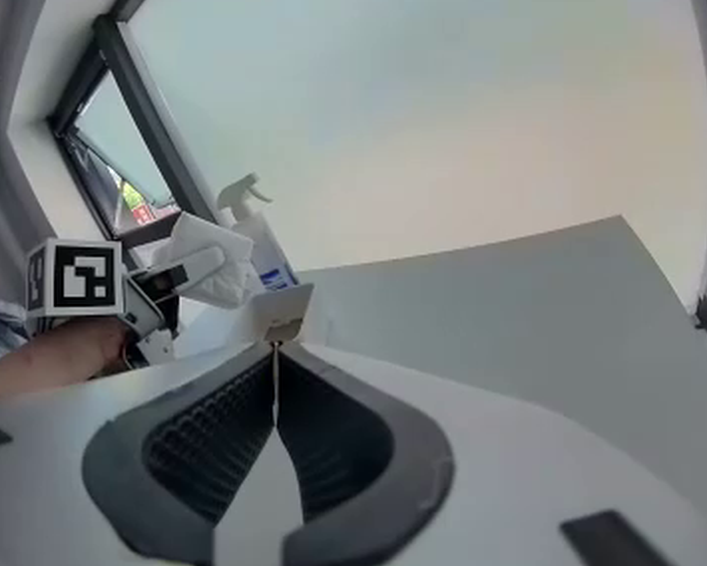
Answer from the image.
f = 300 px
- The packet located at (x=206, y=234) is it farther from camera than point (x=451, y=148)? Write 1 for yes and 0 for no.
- 0
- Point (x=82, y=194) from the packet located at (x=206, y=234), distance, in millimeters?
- 1657 mm
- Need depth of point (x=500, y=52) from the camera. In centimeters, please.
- 53 cm
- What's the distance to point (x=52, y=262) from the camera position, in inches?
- 6 in
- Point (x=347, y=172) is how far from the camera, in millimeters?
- 833 mm
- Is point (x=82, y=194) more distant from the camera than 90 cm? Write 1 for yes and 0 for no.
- 1
